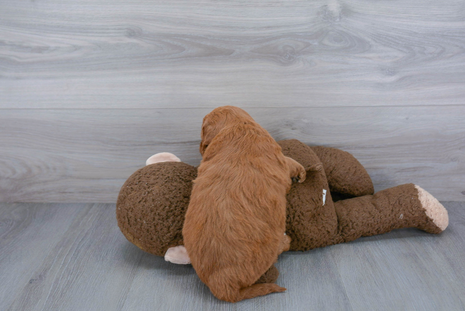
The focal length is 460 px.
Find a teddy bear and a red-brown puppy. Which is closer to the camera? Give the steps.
Teddy bear: pixel (306, 208), depth ≈ 68.2 cm
Red-brown puppy: pixel (238, 205), depth ≈ 58.5 cm
Compare the depths: 58.5 < 68.2
Closer to the camera: red-brown puppy
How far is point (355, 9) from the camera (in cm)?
73.3
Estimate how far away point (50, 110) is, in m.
0.806
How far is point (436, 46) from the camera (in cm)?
74.7
